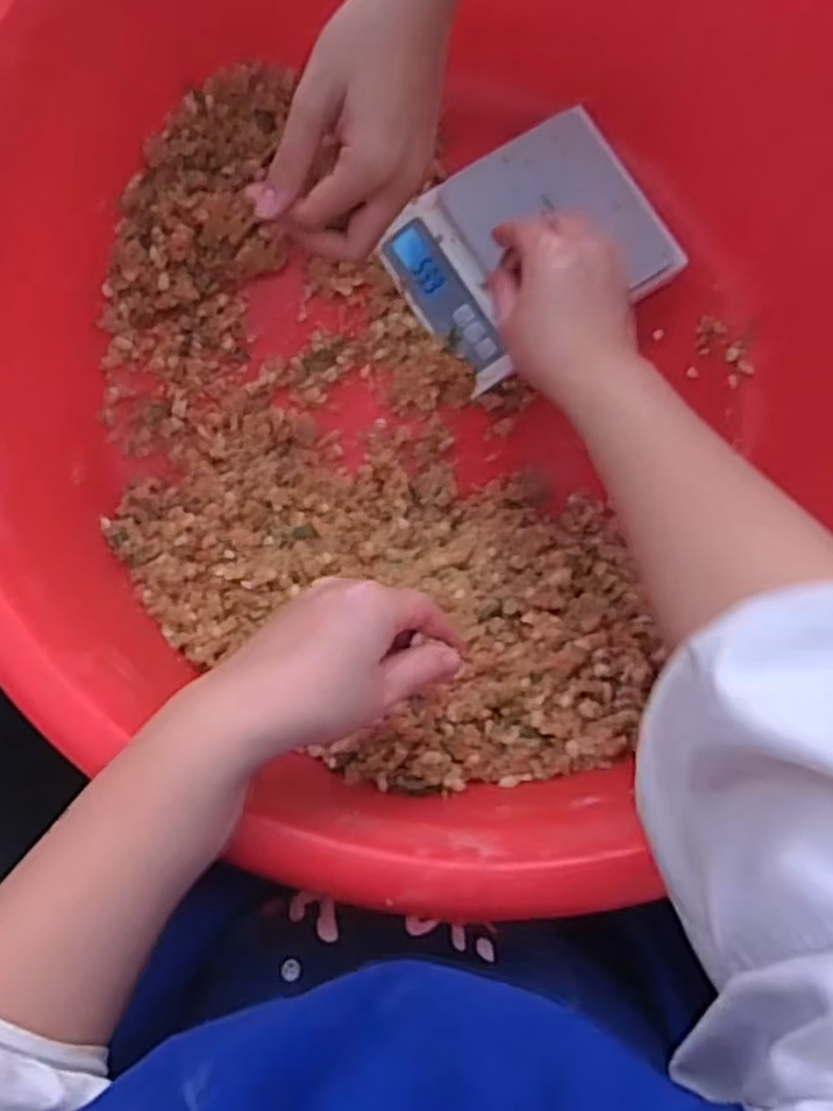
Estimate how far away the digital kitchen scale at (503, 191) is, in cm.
63.5
